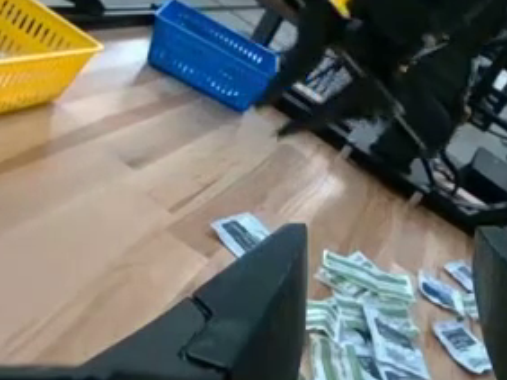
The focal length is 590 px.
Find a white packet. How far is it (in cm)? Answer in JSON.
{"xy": [464, 346], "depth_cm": 49.6}
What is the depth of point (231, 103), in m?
0.665
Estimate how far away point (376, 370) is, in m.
0.396
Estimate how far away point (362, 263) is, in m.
0.522
